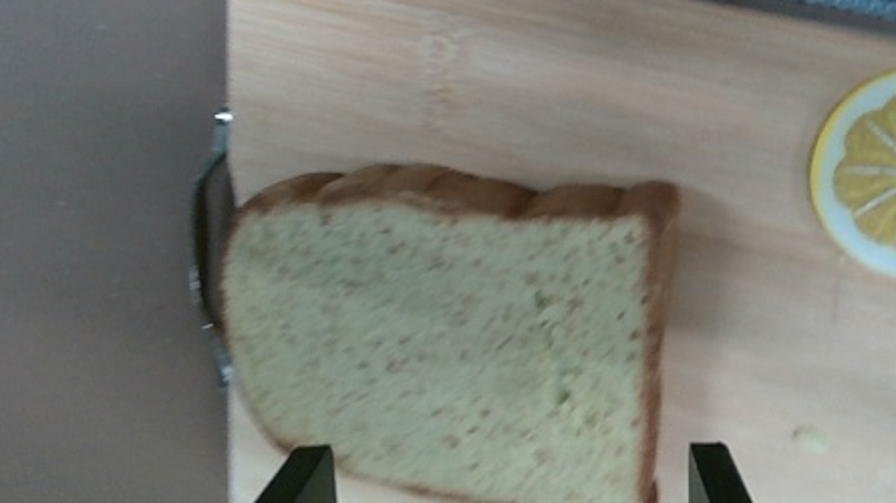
> From the wrist cam's point of view, where is the bread relative to the gripper's aim, horizontally and vertically? Measure in meters.
Left 0.027 m; up 0.010 m.
> fingertips to the bread, forward component along the gripper's axis only? Measure in meters.
0.073 m.
